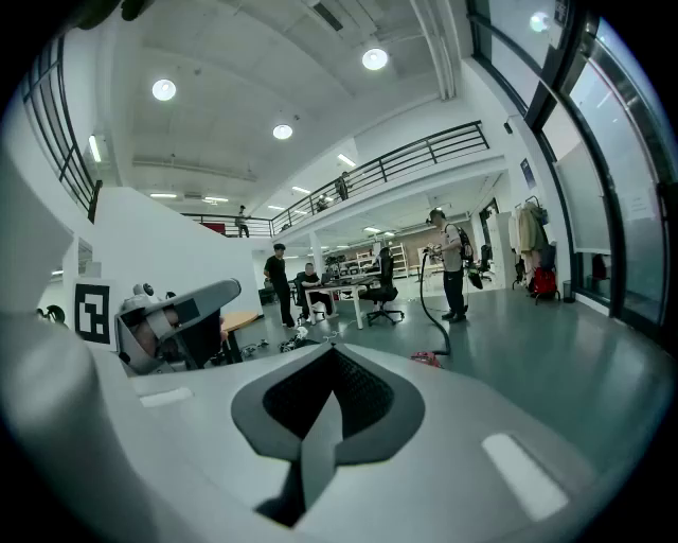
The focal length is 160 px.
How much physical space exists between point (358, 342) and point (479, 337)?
143.4 cm

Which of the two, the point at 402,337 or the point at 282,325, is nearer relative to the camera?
the point at 402,337

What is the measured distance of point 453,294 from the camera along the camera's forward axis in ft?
6.384

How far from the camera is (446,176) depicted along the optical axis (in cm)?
257.5

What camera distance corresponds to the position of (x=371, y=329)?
2311 mm

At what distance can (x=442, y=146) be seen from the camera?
263.1 cm

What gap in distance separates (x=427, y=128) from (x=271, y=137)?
14.614 feet

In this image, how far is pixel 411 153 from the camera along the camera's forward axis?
308.1 cm

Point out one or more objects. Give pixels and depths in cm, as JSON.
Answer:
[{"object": "small red vacuum", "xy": [427, 358], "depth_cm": 76.0}]

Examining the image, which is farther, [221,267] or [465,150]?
[221,267]

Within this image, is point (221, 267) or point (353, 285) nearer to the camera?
point (353, 285)

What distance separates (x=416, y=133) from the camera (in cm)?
286.7

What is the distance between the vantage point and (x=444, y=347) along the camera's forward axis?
4.558ft

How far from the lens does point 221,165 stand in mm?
4628

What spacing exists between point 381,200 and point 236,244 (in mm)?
3863

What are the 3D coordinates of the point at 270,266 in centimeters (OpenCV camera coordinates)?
(-134.6, 0.0, 309.4)

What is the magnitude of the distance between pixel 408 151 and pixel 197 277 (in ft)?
18.154

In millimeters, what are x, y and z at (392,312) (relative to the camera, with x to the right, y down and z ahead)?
(928, 768, 2557)
